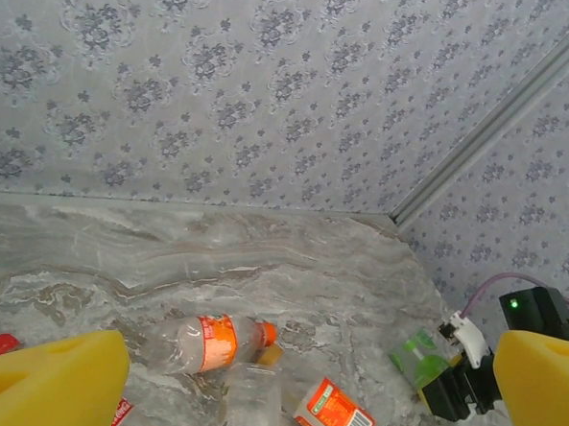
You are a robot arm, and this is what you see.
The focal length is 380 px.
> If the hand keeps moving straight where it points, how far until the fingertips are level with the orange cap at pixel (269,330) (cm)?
~29.2cm
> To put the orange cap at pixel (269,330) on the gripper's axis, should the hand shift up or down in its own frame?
down
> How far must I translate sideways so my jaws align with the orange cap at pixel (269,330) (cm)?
left: 5.0cm
